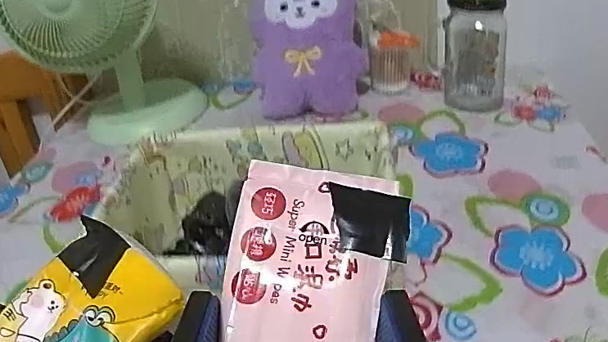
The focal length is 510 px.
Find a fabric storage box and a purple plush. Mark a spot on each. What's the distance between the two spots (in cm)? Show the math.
Fabric storage box: pixel (171, 173), depth ≈ 41.1 cm
Purple plush: pixel (308, 62), depth ≈ 58.6 cm
Difference across the image ≈ 17.7 cm
Depth difference = 58.6 - 41.1 = 17.5 cm
Distance = √(difference across the image² + depth difference²) = √(17.7² + 17.5²) = 24.9 cm
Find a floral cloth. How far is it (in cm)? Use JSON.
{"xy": [535, 266], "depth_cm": 36.0}
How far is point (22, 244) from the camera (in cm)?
45.4
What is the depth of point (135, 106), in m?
0.650
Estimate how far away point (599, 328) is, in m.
0.299
